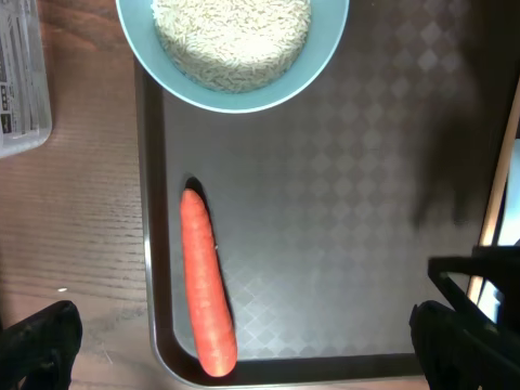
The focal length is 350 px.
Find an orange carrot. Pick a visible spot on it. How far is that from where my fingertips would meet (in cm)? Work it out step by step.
Where the fingertips would meet: at (245, 319), depth ≈ 9.5 cm
Orange carrot: at (208, 310), depth ≈ 24.6 cm
Forward = object depth - fingertip depth = 24.6 - 9.5 = 15.1 cm
Right of the fingertips ≈ -2.7 cm
Down from the fingertips ≈ 4.7 cm
Distance = √(forward² + right² + down²) = √(15.1² + (-2.7)² + 4.7²) = 16.0 cm
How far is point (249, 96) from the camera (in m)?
0.216
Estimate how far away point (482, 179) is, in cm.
26.4
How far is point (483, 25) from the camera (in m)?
0.237
